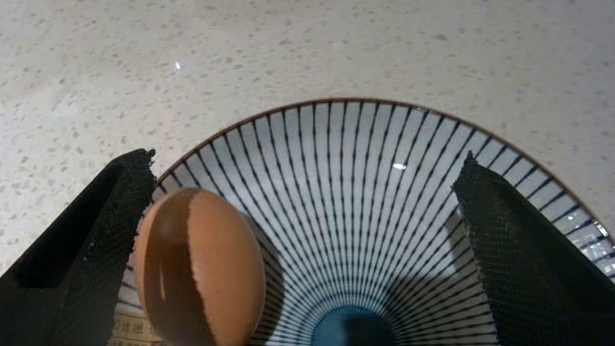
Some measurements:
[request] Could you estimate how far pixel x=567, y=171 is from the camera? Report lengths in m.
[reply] roughly 0.188 m
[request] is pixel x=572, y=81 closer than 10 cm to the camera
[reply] nope
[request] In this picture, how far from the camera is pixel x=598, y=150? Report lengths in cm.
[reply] roughly 19.3 cm
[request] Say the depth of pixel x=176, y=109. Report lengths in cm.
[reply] roughly 19.4 cm
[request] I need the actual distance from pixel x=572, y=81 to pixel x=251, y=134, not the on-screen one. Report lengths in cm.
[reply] roughly 14.8 cm
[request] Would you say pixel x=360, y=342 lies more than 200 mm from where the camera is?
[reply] nope
